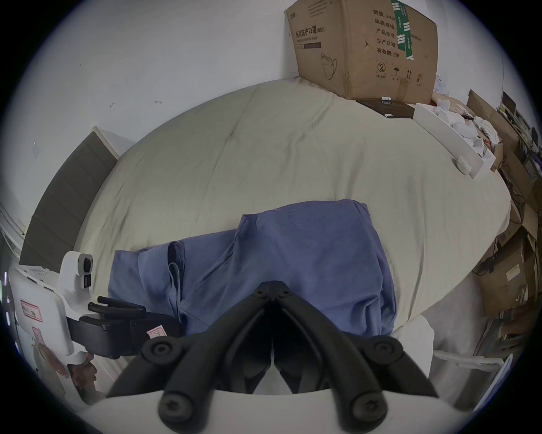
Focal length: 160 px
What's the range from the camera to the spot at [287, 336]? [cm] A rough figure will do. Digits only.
7
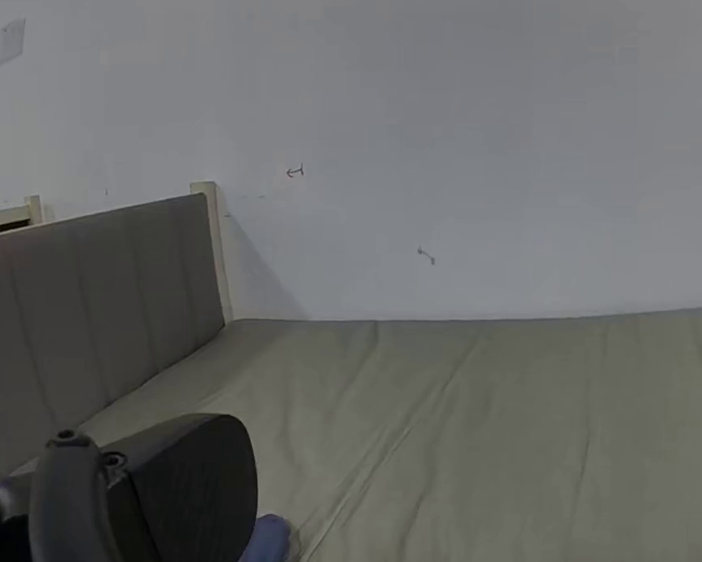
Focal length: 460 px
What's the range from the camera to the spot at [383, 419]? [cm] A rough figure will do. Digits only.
76
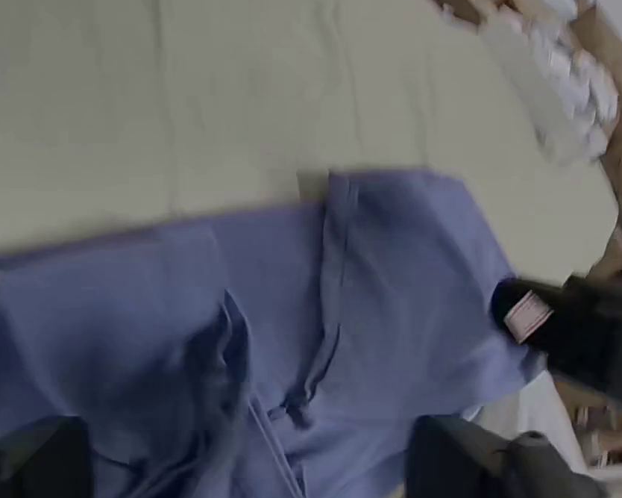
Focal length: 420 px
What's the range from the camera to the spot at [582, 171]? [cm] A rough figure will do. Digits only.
70
